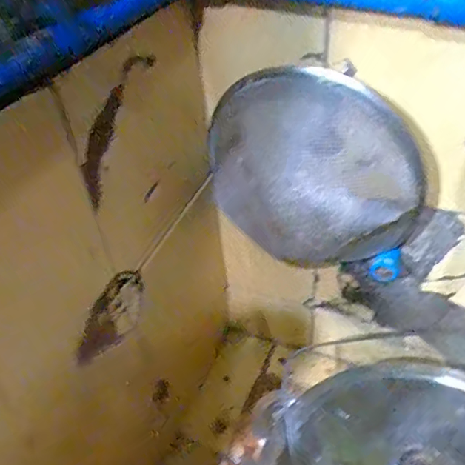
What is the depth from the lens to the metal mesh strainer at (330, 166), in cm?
45.6
